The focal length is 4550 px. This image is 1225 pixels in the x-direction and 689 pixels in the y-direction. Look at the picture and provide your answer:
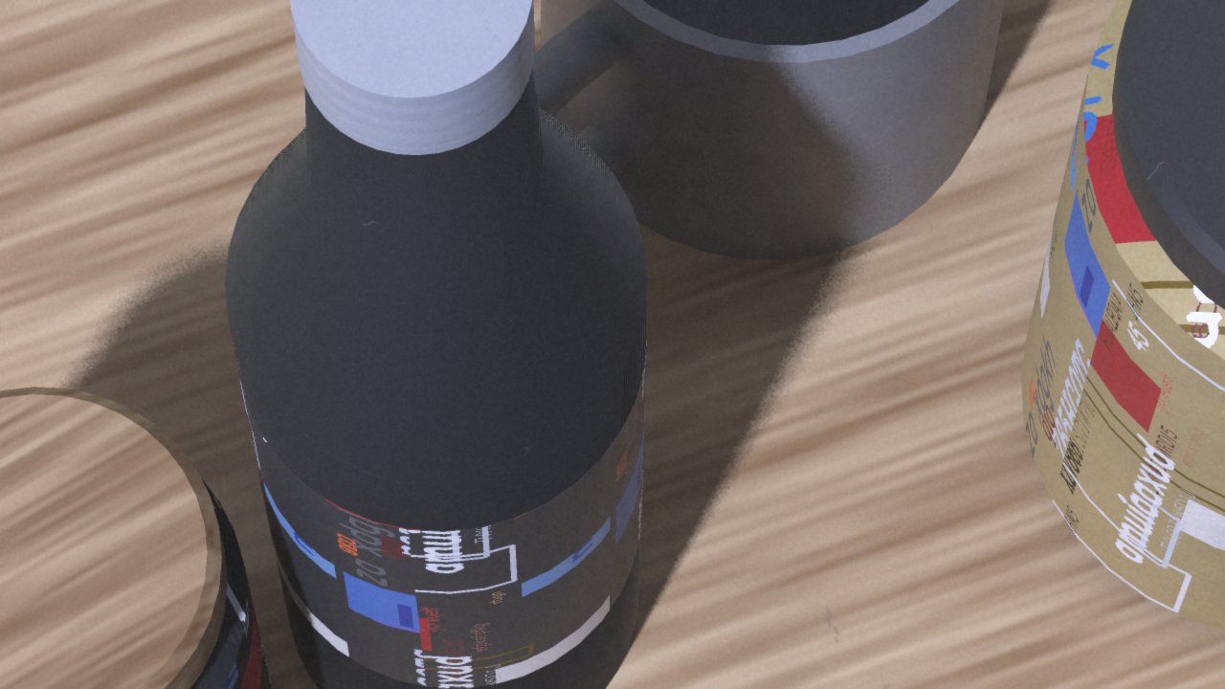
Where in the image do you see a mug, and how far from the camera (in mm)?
(770, 111), 740 mm

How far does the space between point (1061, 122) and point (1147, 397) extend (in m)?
0.117

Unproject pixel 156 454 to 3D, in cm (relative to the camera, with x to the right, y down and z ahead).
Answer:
(-6.8, 1.6, 67.6)

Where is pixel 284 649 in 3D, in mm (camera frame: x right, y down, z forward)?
(-55, 52, 770)

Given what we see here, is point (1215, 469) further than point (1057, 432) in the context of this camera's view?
No

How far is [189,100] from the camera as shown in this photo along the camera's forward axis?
80.8 cm

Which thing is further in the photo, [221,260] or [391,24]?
[221,260]

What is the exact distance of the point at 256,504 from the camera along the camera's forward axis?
780mm

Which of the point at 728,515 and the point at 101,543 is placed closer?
the point at 101,543

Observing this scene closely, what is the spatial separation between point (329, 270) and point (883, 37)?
5.68 inches

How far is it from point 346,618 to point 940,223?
0.149 meters

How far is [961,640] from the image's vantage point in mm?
771

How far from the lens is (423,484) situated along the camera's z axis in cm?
63.9

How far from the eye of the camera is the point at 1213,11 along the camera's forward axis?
2.186 feet

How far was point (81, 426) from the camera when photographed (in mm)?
678

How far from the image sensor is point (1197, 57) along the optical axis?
66.4cm

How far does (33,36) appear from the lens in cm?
81.3

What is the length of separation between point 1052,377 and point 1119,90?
0.288 ft
